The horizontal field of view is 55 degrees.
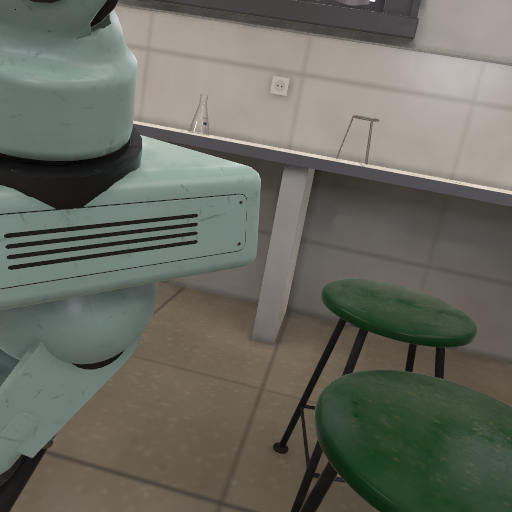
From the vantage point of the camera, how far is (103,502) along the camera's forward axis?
1151mm

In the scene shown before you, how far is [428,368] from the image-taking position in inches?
87.94

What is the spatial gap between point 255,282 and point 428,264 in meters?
0.893

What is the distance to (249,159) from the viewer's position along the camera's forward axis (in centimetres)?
249.7

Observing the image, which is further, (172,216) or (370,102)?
(370,102)

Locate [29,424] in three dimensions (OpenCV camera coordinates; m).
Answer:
(-0.213, 0.159, 0.459)

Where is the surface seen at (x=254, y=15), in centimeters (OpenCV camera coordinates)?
(-0.7, -113.8, 230.9)

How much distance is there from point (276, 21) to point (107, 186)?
2.250m

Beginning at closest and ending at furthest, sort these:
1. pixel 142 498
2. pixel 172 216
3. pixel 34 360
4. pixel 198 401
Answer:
1. pixel 172 216
2. pixel 34 360
3. pixel 142 498
4. pixel 198 401

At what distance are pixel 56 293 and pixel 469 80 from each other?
2332 mm

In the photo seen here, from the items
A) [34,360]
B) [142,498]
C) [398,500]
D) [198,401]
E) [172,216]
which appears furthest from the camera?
[198,401]

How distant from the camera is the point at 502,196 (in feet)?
6.013

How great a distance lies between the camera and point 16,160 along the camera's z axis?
1.128ft

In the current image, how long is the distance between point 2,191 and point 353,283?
1.014 m

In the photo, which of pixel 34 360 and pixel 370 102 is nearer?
pixel 34 360

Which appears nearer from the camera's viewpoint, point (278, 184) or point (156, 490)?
point (156, 490)

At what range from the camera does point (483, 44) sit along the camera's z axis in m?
2.204

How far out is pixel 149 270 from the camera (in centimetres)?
41.6

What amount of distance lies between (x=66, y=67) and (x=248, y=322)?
83.15 inches

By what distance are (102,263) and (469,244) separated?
2319mm

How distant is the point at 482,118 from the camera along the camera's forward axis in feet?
7.420

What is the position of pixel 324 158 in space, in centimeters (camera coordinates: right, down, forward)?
(28.6, -40.7, 203.4)

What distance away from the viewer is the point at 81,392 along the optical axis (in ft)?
1.590
